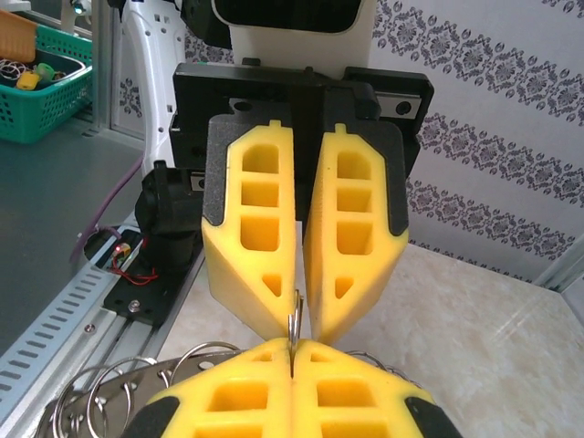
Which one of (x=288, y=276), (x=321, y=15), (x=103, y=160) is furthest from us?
(x=103, y=160)

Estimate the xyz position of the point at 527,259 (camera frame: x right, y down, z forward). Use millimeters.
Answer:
(531, 83, 800)

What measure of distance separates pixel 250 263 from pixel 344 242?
0.096 ft

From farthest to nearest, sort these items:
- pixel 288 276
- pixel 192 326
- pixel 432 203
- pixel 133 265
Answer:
pixel 432 203
pixel 133 265
pixel 192 326
pixel 288 276

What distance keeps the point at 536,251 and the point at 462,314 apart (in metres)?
0.334

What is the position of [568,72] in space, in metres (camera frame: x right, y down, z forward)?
(0.457, -0.249, 0.588)

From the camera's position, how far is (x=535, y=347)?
585 millimetres

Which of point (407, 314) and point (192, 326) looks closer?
point (192, 326)

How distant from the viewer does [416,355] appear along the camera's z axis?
0.490 metres

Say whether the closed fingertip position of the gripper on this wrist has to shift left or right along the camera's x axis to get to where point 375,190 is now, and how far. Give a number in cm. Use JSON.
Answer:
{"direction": "right", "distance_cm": 2.4}

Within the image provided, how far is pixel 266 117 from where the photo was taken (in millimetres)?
118

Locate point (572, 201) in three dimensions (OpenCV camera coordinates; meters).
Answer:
(0.563, -0.043, 0.713)

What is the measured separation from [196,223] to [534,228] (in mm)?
716

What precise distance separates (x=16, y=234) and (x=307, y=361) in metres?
0.497

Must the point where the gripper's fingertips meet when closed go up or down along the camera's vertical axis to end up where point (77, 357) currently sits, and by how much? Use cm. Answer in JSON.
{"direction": "down", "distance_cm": 9.7}

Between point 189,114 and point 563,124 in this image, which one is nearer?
point 189,114

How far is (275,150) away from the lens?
4.38 inches

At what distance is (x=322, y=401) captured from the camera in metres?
0.073

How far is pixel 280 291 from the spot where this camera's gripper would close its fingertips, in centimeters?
1.8

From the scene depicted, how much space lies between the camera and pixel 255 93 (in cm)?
12.7

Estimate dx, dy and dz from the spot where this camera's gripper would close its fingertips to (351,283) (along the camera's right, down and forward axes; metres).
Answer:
(0.015, -0.019, 0.003)

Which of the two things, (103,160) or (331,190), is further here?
(103,160)

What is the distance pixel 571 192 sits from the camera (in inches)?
27.68

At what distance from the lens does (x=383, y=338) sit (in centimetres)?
49.6

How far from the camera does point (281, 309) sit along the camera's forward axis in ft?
0.297

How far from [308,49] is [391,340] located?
17.75 inches

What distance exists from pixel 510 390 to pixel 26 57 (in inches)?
36.21
